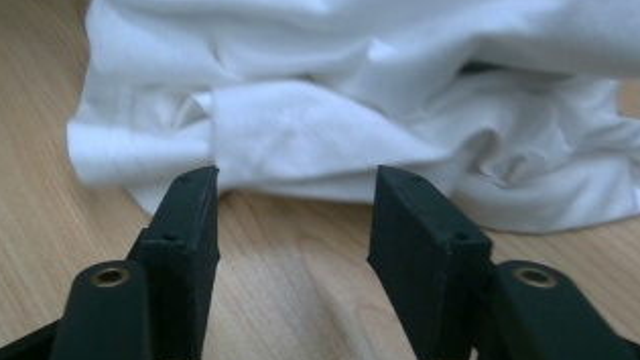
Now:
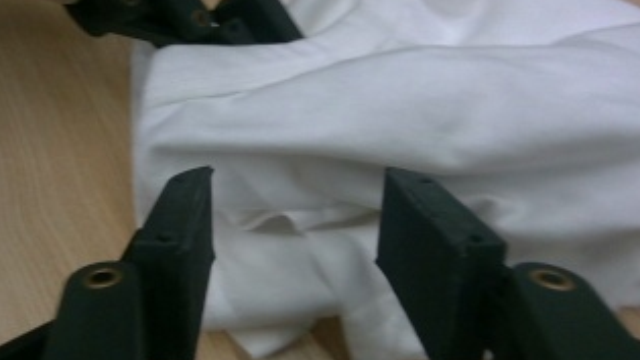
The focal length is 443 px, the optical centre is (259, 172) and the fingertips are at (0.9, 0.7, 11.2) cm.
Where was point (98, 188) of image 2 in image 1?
[37, 176]
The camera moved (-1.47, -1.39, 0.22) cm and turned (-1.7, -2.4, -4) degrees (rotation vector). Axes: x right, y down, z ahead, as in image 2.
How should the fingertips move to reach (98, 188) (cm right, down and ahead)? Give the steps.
In image 1: (37, 176)
Lens distortion: small
Corrected for the turn = (37, 176) rotated by (1.7, 2.4, 4) degrees = (60, 148)
Parallax in y = 148 - 188 = -40 px
Pixels from centre = 148 - 172 = -24 px
Depth = (focal length * move down - pixels from centre * move ahead) / parallax = (443 * (-1.39) - (-24) * 0.22) / (-40) = (-615.77 - (-5.28)) / (-40) = -610.49 / (-40) = 15.3 cm
Right of the camera = (x - centre x) * depth / focal length = (98 - 259) * 15.3 / 443 = -5.6 cm
Down from the camera = (y - centre y) * depth / focal length = (188 - 172) * 15.3 / 443 = 0.6 cm
Offset = (right, down, depth) - fingertips = (-5.6, 0.6, 15.3) - (0.9, 0.7, 11.2) = (-6.5, -0.1, 4.1) cm
Between the fingers? no
